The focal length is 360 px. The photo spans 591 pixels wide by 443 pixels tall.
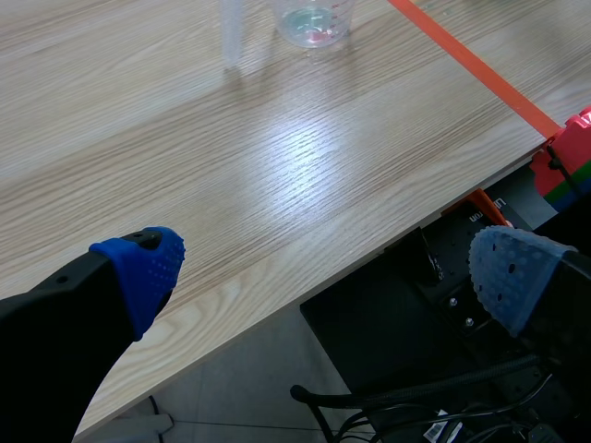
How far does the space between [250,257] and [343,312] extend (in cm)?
25.5

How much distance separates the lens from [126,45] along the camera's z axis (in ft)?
1.163

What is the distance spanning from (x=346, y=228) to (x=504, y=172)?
0.146m

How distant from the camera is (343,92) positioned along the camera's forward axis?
1.066 feet

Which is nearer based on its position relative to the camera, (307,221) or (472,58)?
(307,221)

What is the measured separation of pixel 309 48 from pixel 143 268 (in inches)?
12.64

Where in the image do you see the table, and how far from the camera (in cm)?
(278, 166), 29.4 cm

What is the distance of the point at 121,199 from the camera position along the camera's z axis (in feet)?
0.929

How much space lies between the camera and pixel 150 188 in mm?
287

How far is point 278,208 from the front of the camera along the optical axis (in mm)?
278

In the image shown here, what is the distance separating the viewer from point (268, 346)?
0.923 meters

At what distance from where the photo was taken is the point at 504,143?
30.2cm

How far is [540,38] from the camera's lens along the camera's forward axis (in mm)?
352

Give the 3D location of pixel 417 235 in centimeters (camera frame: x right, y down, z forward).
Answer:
(15.2, 0.9, 46.3)

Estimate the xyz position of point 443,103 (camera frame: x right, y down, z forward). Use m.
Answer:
(0.128, -0.111, 0.319)

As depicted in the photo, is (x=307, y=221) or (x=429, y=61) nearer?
(x=307, y=221)

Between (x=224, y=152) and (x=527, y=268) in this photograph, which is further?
(x=224, y=152)

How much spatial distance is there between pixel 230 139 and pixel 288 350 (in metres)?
0.724
